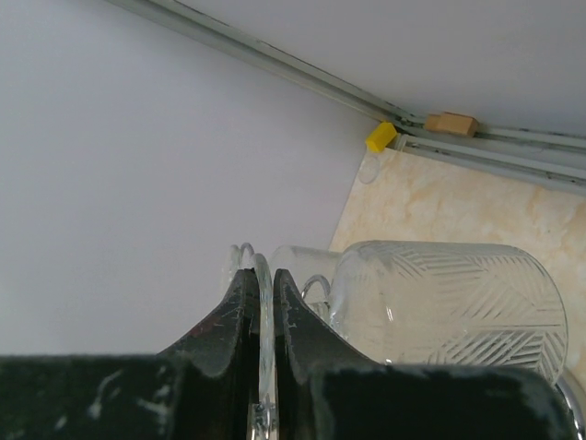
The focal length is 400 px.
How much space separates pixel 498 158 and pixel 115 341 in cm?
65.2

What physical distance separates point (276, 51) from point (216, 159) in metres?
0.187

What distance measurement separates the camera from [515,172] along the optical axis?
1.639 ft

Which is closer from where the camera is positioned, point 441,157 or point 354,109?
point 441,157

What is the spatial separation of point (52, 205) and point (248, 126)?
31.3cm

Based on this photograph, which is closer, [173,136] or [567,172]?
[567,172]

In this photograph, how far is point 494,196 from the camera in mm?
512

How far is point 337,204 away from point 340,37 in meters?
0.370

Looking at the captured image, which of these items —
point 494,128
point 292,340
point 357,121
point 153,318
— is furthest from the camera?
point 357,121

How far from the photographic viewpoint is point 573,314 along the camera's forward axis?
0.410 metres

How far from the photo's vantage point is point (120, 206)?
59.2 centimetres

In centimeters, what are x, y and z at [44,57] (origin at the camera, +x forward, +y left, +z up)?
(49.2, 31.7, 20.7)

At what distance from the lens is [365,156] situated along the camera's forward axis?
0.744m

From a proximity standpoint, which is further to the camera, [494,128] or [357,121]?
[357,121]

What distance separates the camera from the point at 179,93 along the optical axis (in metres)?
0.577

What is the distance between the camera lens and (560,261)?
431 mm

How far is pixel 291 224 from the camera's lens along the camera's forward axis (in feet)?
2.403

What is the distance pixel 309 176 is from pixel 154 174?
0.876 ft

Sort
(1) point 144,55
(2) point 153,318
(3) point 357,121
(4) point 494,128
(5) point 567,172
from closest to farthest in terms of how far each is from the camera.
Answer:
(5) point 567,172 → (1) point 144,55 → (4) point 494,128 → (2) point 153,318 → (3) point 357,121

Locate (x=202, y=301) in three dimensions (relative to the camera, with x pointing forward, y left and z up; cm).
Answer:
(70.4, 16.2, -14.5)

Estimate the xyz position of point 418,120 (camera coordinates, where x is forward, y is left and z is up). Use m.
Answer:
(0.691, -0.215, 0.170)

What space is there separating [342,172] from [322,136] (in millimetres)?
81

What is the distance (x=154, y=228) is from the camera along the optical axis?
62.6cm
